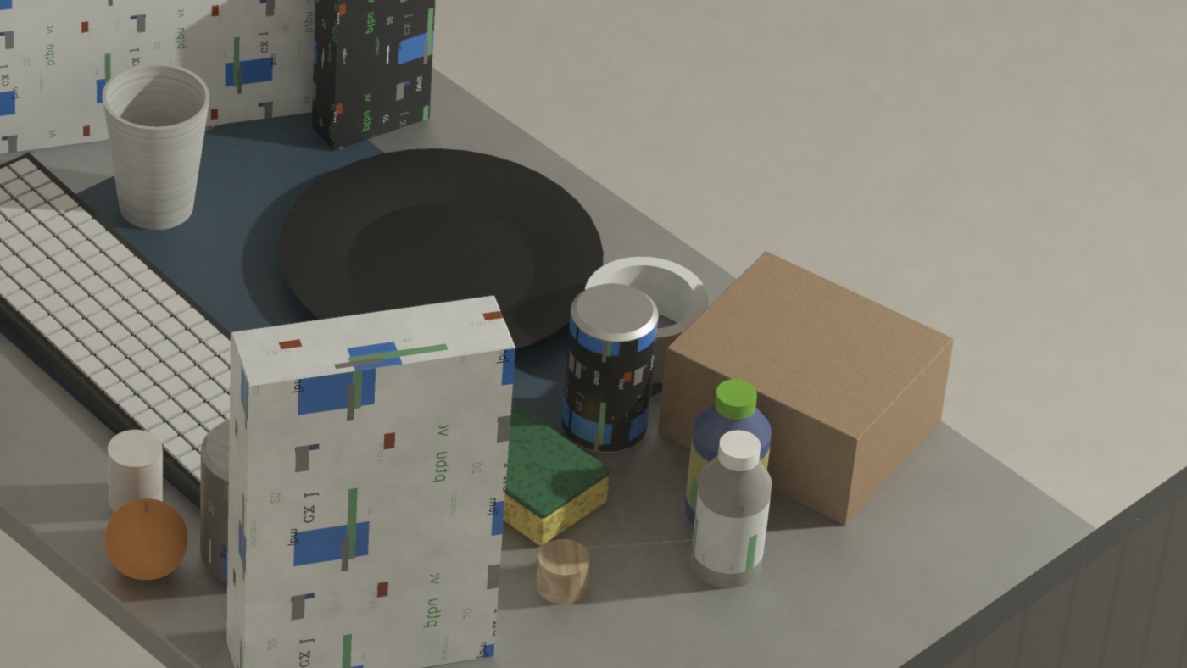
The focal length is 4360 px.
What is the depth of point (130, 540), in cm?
317.3
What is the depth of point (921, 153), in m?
4.917
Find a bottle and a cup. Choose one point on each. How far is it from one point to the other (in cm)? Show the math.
Bottle: pixel (732, 514), depth ≈ 319.3 cm
Cup: pixel (156, 141), depth ≈ 343.3 cm
Difference across the image ≈ 52.8 cm
Depth difference = 343.3 - 319.3 = 24.0 cm
Straight-line distance = √(difference across the image² + depth difference²) = √(52.8² + 24.0²) = 58.0 cm
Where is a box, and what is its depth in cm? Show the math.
Pixel: (368, 487)
Edge pixels: (229, 480), (506, 483)
Span in pixels = √((506 - 229)² + (483 - 480)²) = 277 px
True span ≈ 19.4 cm
Depth = focal length × true span / span in pixels = 4360 × 19.4 / 277 = 305.4 cm
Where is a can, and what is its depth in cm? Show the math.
Pixel: (610, 367)
Edge pixels: (601, 452), (617, 283)
Span in pixels = √((617 - 601)² + (452 - 283)²) = 170 px
True span ≈ 13.3 cm
Depth = focal length × true span / span in pixels = 4360 × 13.3 / 170 = 341.1 cm
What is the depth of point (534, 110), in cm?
493.0
